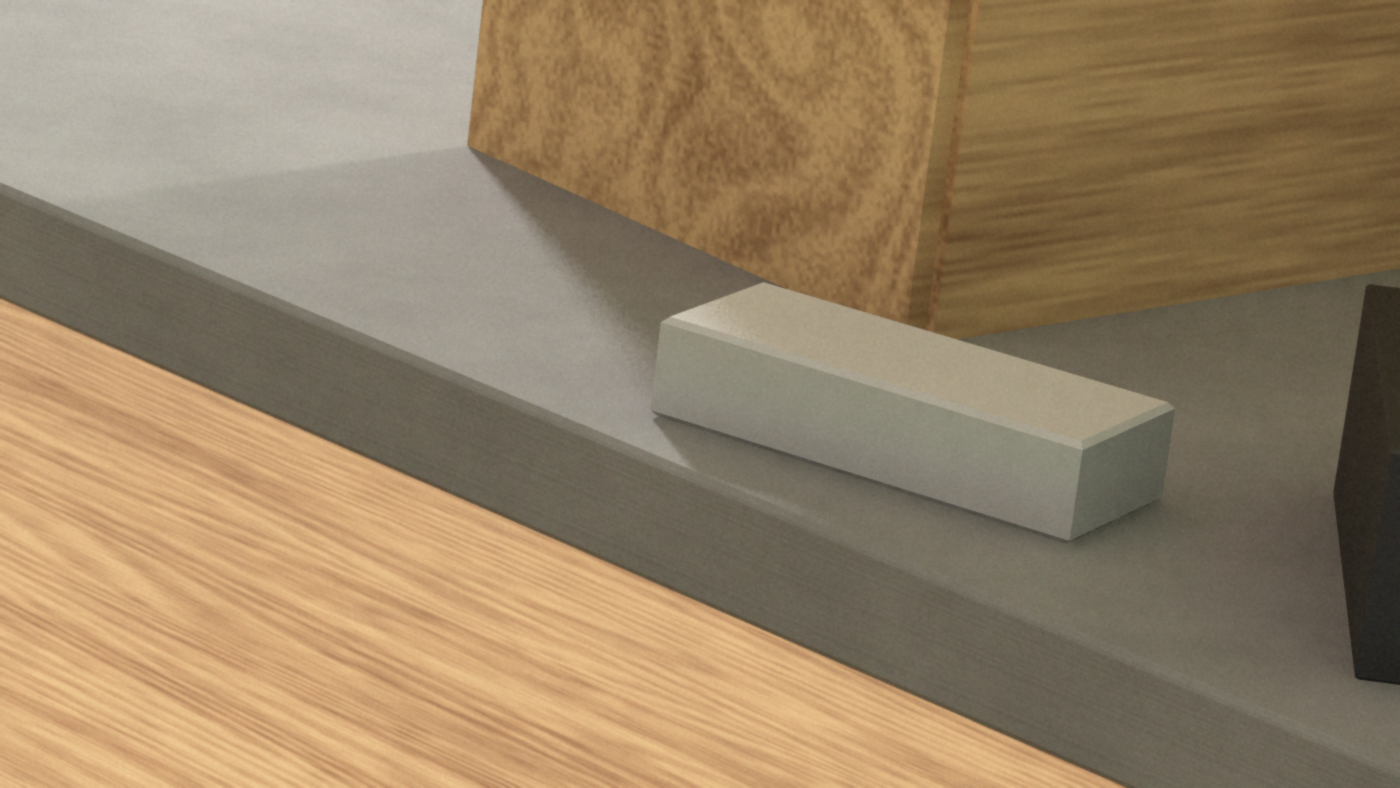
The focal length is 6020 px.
depth from camera for pixel 1059,410
In meters, please. 1.35 meters.
How far is pixel 431,679 from me, looking through this camera, in meters? 3.45 meters.
what depth is the block seen at 913,411 at
In meters, please. 1.35 meters.
Would pixel 1071,193 be more than 3 meters from the camera in this shot? Write 1 for yes and 0 for no. 0
distance from camera to pixel 1169,538, in meters? 1.35 meters.
Could you estimate how far pixel 949,42 is from the camera, in meters? 1.45 meters.
How far away does pixel 582,777 sit from the point where this was shot, in meters? 3.33 meters.
